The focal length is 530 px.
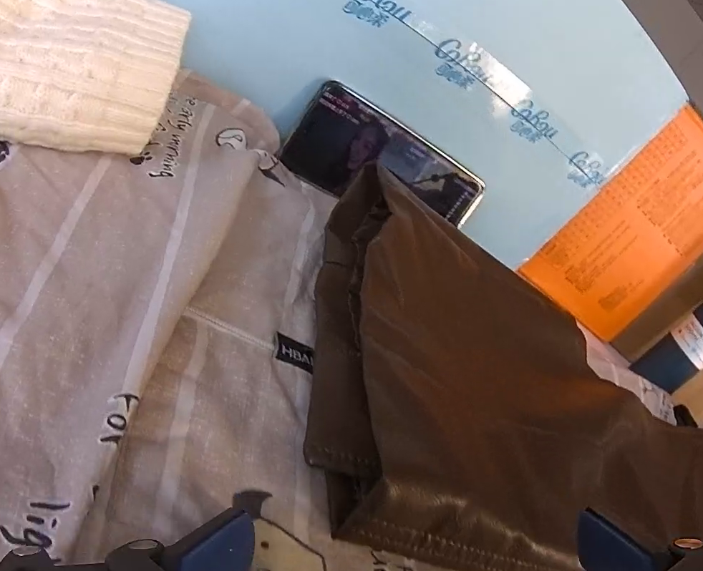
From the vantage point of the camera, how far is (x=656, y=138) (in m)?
0.503

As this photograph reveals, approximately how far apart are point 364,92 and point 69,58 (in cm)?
22.4

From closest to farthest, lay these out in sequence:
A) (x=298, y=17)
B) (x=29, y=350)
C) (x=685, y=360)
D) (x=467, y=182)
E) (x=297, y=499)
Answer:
1. (x=29, y=350)
2. (x=297, y=499)
3. (x=298, y=17)
4. (x=467, y=182)
5. (x=685, y=360)

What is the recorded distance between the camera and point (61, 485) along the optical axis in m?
0.113

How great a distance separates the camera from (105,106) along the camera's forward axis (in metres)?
0.221

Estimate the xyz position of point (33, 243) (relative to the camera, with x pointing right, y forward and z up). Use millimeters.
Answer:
(-118, 174, 21)

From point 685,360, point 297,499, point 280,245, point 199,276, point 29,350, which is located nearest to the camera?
point 29,350

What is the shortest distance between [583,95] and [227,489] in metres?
0.419

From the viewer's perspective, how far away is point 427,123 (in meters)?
0.406

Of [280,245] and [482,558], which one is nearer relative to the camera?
[482,558]

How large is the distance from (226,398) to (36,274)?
0.082 meters

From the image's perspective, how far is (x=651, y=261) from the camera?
0.573 meters

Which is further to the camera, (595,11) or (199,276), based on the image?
(595,11)

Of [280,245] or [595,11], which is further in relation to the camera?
[595,11]

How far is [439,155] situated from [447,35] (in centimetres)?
9.7

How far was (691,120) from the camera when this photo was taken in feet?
1.596

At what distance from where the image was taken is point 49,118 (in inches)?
8.16

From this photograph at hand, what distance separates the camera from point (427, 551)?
6.61 inches

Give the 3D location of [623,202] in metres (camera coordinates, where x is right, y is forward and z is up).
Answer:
(0.299, 0.543, 0.103)

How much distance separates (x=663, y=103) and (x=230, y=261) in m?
0.426

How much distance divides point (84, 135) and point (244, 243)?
3.83 inches

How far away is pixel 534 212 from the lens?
48.7 centimetres

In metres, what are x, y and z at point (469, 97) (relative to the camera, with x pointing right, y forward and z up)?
(0.087, 0.397, 0.150)
